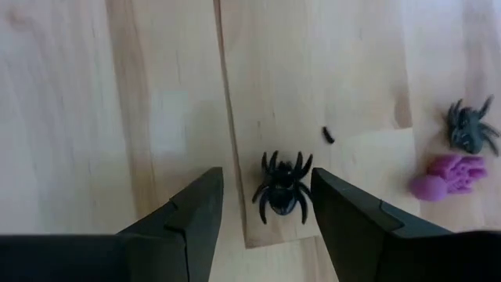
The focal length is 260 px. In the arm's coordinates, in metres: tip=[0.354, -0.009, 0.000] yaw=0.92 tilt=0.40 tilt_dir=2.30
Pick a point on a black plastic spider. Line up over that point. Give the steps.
Black plastic spider: pixel (470, 131)
Spot straight below the gripper: (271, 182)
Offset right in the image: about 0.099 m
Offset up in the image: about 0.022 m
Image right, in the arm's axes = (cos(yaw), sin(yaw)) = (cos(0.92), sin(0.92)) = (0.606, 0.796)
Image up, in the arm's axes = (-sin(yaw), cos(yaw)) = (-0.796, 0.606)
Move = offset right * image right + offset up * image up = 0.099 * (0.606, 0.796) + 0.022 * (-0.796, 0.606) = (0.042, 0.092) m
Goal = tip + move = (0.354, -0.009) + (0.042, 0.092) = (0.396, 0.083) m
Length of the move = sqrt(0.042^2 + 0.092^2) = 0.101 m
Lined up to begin with (within 0.02 m)? 0.101 >= 0.02, so no
